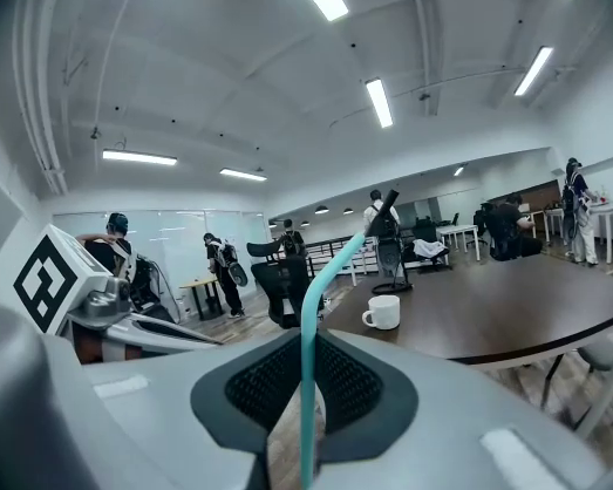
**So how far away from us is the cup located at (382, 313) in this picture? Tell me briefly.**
The depth is 50cm.

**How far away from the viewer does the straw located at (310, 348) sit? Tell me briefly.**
About 10cm.

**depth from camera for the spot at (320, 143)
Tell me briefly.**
Somewhere near 438cm.

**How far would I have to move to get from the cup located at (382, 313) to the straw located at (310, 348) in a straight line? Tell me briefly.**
About 49cm.

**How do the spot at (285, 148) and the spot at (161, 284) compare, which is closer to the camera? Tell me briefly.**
I'd say the spot at (161, 284).

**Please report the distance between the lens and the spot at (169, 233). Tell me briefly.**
333cm.

